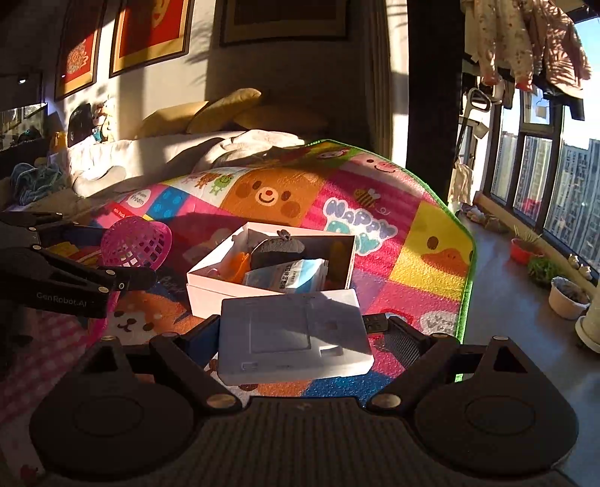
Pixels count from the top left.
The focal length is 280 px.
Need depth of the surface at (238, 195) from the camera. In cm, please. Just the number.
59.4
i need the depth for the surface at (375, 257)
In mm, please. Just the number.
497
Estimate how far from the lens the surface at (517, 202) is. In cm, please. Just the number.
245.3
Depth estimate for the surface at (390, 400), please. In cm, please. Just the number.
5.6
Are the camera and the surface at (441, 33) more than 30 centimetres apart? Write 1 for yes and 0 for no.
1
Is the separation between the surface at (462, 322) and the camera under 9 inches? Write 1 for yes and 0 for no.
0
